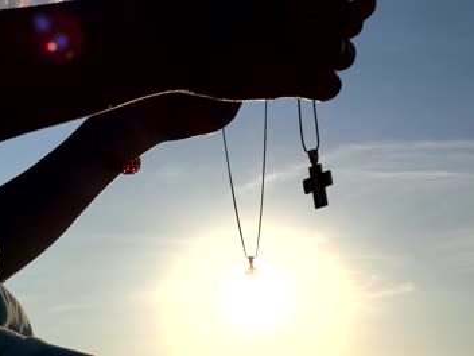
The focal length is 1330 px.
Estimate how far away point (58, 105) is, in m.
0.533
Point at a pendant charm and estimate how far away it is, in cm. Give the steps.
Location: (317, 181)
Edge pixels: (314, 150), (319, 208)
Size in the image = √((319 - 314)² + (208 - 150)²) = 58 px
True size ≈ 4.0 cm
Distance = focal length × true size / size in the image = 1330 × 4.0 / 58 = 91.7 cm
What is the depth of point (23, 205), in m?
0.766
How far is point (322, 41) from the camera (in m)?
0.556
